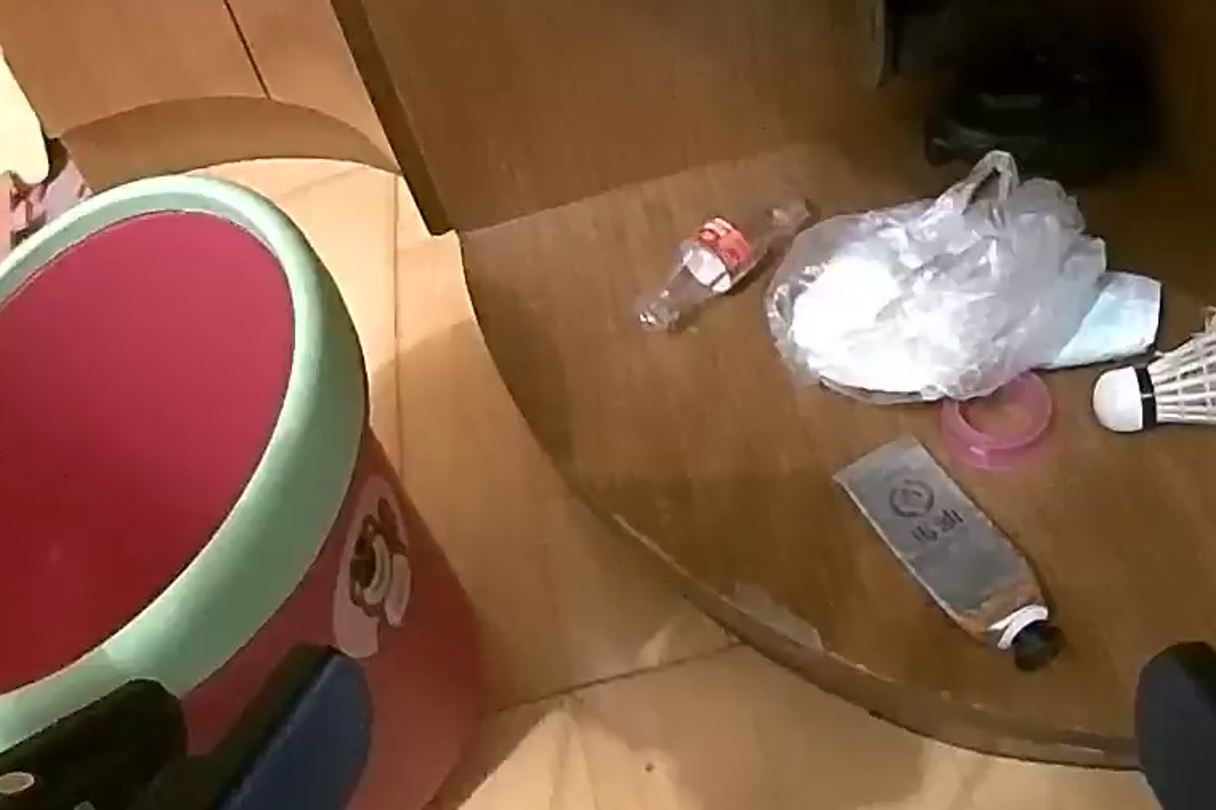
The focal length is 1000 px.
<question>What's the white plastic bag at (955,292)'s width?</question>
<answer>roughly 14.2 cm</answer>
